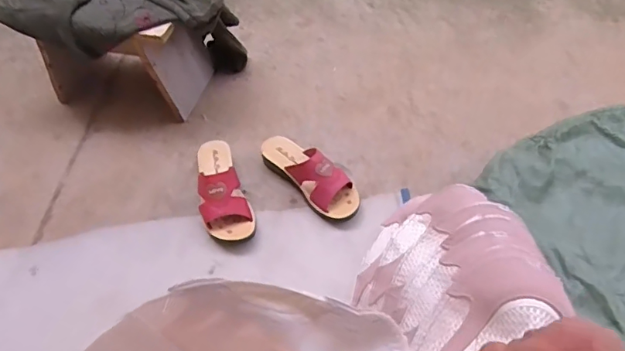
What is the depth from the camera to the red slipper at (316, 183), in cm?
95.5
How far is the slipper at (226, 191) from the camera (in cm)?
93.8
